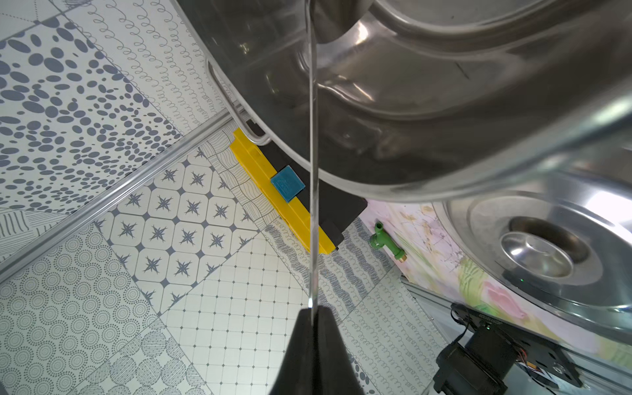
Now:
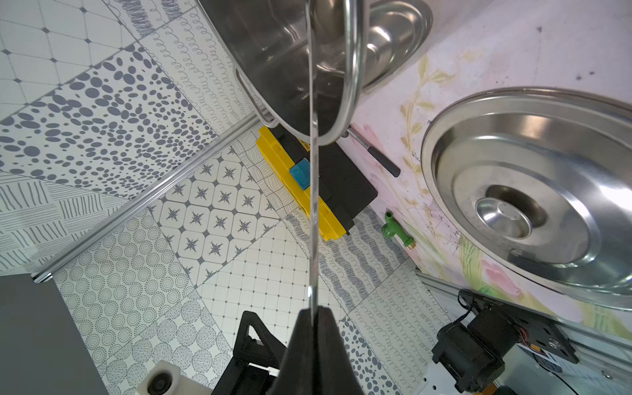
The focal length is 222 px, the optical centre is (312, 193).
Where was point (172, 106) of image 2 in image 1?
[121, 101]
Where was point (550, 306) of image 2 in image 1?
[559, 334]
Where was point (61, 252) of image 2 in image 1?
out of view
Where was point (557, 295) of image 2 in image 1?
[573, 326]
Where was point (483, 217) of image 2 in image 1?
[509, 252]
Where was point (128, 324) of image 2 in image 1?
[70, 367]
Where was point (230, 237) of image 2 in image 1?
[200, 254]
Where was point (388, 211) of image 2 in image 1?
[378, 222]
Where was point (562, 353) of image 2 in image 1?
[566, 377]
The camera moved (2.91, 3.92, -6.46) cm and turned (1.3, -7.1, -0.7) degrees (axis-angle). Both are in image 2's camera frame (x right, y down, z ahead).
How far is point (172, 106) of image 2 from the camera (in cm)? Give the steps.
Match in image 1: (121, 101)
Lens distortion: small, but non-square pixels can throw off triangulation
Depth ≈ 54.9 cm
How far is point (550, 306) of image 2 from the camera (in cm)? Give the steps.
Match in image 1: (559, 334)
Lens distortion: small, but non-square pixels can throw off triangulation
Depth ≈ 31.8 cm
